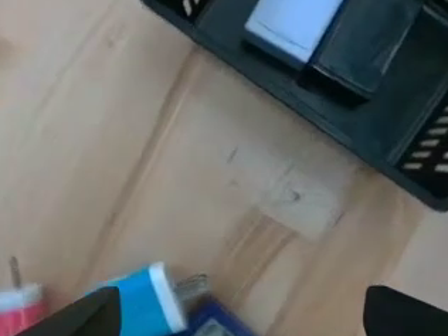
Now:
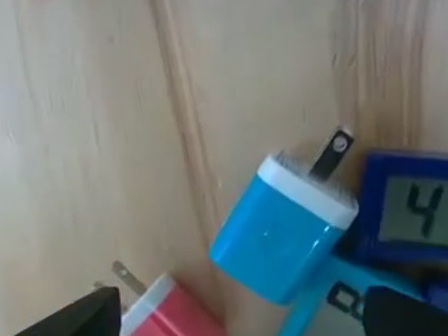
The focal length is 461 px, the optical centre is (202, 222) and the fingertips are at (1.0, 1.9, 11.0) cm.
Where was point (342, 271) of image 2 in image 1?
out of view
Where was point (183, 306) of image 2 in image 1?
[36, 315]
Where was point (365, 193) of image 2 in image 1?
[194, 319]
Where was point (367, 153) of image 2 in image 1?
[209, 298]
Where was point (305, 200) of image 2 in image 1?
[165, 303]
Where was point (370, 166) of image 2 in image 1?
[206, 305]
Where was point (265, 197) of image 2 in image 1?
[145, 286]
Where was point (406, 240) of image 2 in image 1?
out of view
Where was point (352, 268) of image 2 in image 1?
out of view
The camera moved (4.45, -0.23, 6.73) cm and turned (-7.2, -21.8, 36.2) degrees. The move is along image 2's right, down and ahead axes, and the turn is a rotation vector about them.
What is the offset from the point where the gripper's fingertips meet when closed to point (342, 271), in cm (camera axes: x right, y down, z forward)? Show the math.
Same point in image 1: out of view, so can't triangulate
Depth ≈ 15.2 cm
Right of the camera = (x − centre x) × depth / focal length = (342 − 202) × 15.2 / 461 = 4.6 cm
Down from the camera = (y − centre y) × depth / focal length = (271 − 222) × 15.2 / 461 = 1.6 cm
Offset = (right, down, depth) − fingertips = (4.6, 1.6, 15.2) − (1.0, 1.9, 11.0) = (3.6, -0.3, 4.2) cm
Would the fingertips close on that exact spot? no
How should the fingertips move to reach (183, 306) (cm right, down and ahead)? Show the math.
Same point in image 1: (36, 315)
Lens distortion: small
Corrected for the turn = (36, 315) rotated by (7.2, 21.8, -36.2) degrees = (272, 279)
Shift in x = 272 − 183 = 89 px
Pixels from centre = 272 − 202 = 70 px
Depth = (focal length × move right − pixels from centre × move ahead) / shift = (461 × 4.45 − 70 × 6.73) / 89 = (2051.45 − 471.1) / 89 = 1580.35 / 89 = 17.8 cm
Right of the camera = (x − centre x) × depth / focal length = (183 − 202) × 17.8 / 461 = -0.7 cm
Down from the camera = (y − centre y) × depth / focal length = (306 − 222) × 17.8 / 461 = 3.2 cm
Offset = (right, down, depth) − fingertips = (-0.7, 3.2, 17.8) − (1.0, 1.9, 11.0) = (-1.7, 1.3, 6.8) cm
Would the fingertips close on that exact spot? no
